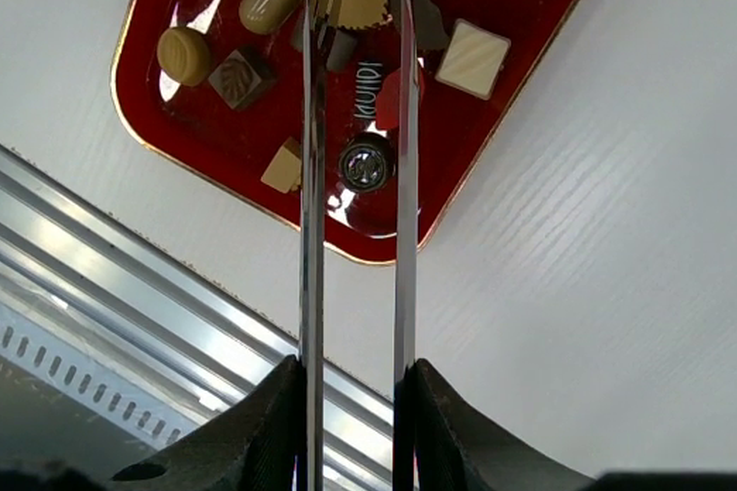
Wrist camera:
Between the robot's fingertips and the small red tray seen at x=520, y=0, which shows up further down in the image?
The robot's fingertips.

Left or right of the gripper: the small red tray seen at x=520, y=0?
Right.

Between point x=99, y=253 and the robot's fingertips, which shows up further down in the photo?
The robot's fingertips.

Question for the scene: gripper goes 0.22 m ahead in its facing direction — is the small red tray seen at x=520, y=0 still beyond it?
No.

